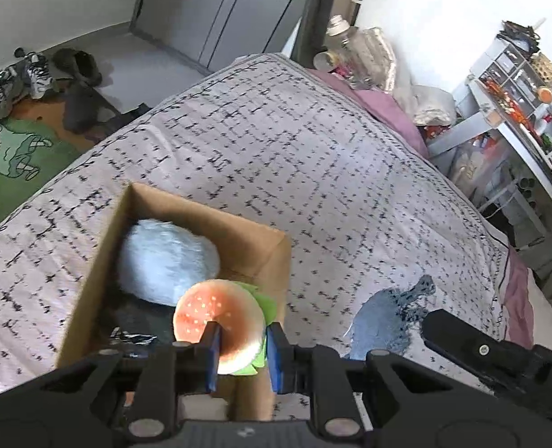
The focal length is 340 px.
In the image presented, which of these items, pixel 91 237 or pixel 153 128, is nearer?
pixel 91 237

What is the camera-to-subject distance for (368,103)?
0.777 meters

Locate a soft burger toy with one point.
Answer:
(219,321)

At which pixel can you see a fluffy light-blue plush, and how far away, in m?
(168, 265), 0.239 m

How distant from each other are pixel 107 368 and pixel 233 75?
588mm

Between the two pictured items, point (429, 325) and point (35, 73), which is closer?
point (429, 325)

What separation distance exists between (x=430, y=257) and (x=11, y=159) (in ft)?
3.507

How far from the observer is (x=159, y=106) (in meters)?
0.458

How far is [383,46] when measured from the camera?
0.765m

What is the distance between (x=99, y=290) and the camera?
235mm

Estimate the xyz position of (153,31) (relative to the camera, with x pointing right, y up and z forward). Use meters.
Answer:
(-0.554, 0.930, 1.323)

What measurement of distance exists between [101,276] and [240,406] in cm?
16.0

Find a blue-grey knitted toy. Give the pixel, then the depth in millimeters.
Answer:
(387,319), 167 millimeters

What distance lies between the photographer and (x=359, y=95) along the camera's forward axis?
30.80 inches

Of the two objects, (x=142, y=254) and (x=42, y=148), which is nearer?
(x=142, y=254)

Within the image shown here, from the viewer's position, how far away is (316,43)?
80.6 centimetres

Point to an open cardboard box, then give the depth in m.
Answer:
(273, 261), 0.313 m

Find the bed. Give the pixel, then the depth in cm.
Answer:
(316, 167), 52.8 cm

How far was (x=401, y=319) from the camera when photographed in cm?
16.6

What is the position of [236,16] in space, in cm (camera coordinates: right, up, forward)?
(-13.7, 84.4, 115.9)

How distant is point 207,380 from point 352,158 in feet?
1.793

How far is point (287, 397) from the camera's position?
304 millimetres
